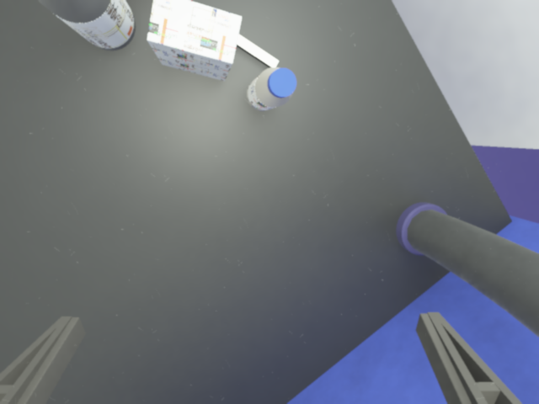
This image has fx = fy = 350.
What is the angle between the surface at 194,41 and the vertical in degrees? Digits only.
90
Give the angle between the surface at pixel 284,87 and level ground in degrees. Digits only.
0
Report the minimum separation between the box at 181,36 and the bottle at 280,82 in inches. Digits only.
1.3
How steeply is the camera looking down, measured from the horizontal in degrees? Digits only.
74
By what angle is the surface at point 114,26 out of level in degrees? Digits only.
90
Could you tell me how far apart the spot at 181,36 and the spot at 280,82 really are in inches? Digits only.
4.3
